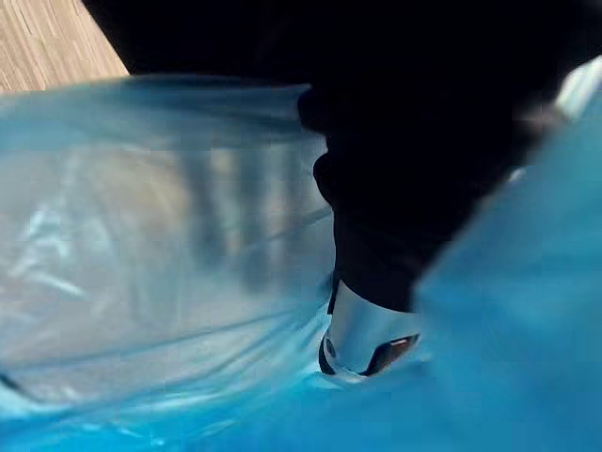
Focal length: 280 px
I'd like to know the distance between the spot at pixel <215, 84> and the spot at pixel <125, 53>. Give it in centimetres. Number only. 5.9
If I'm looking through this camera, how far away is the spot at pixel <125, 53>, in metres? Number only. 0.186
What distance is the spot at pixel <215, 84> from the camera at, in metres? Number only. 0.196
